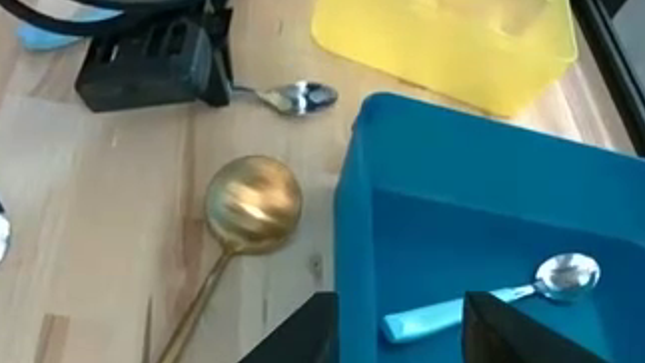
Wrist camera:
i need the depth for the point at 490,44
17.4 inches.

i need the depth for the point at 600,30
23.4 inches.

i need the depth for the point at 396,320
13.0 inches.

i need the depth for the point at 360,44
18.2 inches.

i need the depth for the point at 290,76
17.3 inches.

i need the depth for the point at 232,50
17.3 inches.

